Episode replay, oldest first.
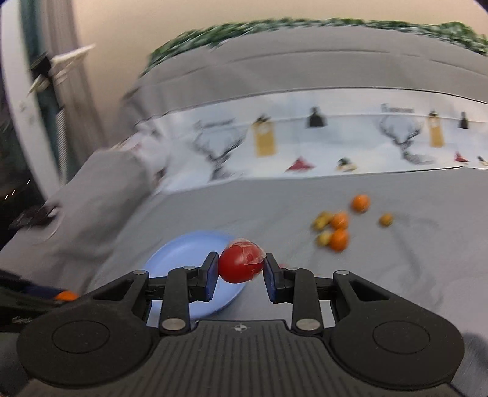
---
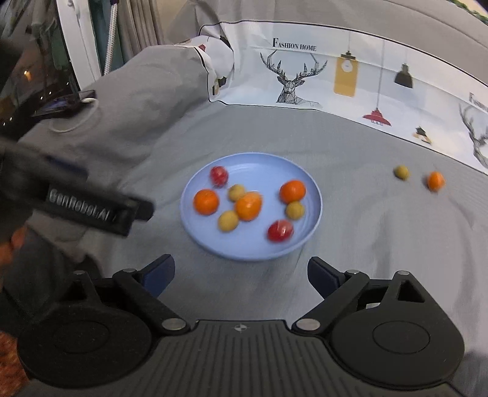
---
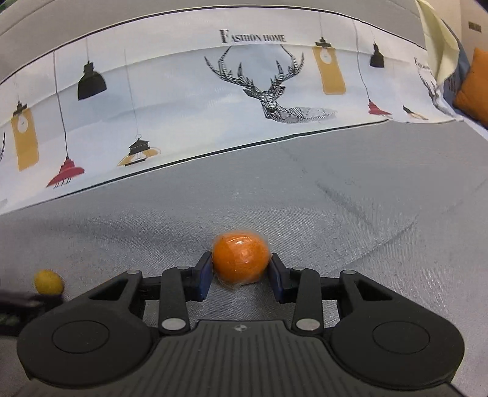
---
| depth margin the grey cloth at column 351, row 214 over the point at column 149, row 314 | 61 mm |
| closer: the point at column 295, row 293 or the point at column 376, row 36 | The point at column 295, row 293 |
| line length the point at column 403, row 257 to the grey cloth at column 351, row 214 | 60 mm |
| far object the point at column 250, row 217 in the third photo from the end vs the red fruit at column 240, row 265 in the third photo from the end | The point at column 250, row 217 in the third photo from the end |
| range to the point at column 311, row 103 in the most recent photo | 379 mm |
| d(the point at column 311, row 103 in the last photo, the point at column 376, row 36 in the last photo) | 315 mm |
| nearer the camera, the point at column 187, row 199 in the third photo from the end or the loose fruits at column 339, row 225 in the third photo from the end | The loose fruits at column 339, row 225 in the third photo from the end |
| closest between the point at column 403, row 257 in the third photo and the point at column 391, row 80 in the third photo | The point at column 403, row 257 in the third photo |
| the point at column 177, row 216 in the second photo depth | 330 mm |
